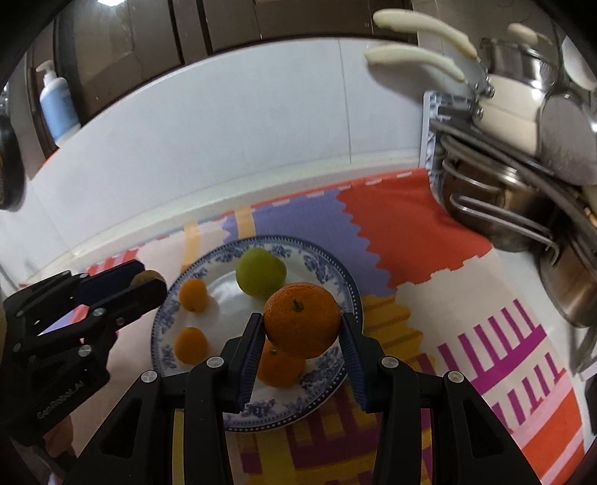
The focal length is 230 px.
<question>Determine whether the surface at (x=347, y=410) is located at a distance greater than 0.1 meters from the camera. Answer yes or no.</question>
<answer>yes</answer>
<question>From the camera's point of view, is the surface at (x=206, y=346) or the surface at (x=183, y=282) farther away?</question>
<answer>That would be the surface at (x=183, y=282).</answer>
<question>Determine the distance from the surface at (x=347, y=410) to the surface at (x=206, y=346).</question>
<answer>Roughly 0.133 meters.</answer>
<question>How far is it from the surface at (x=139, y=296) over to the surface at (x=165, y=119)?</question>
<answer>About 0.254 meters, straight-line.</answer>
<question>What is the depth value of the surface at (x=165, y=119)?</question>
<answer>0.226 meters from the camera.</answer>
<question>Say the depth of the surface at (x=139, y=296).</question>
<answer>Estimated at 0.105 meters.</answer>
